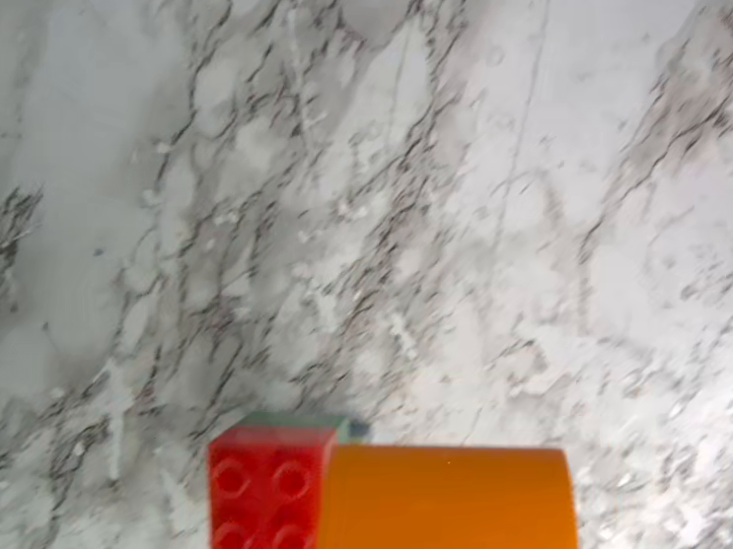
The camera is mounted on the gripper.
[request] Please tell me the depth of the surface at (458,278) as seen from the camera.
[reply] ~25.4 centimetres.
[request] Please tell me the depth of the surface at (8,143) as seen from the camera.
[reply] ~27.3 centimetres.
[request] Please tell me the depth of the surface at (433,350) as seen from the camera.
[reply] ~25.6 centimetres.
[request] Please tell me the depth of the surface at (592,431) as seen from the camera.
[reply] ~24.9 centimetres.
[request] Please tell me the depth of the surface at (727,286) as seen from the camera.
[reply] ~24.2 centimetres.
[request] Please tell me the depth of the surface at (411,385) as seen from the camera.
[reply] ~25.7 centimetres.
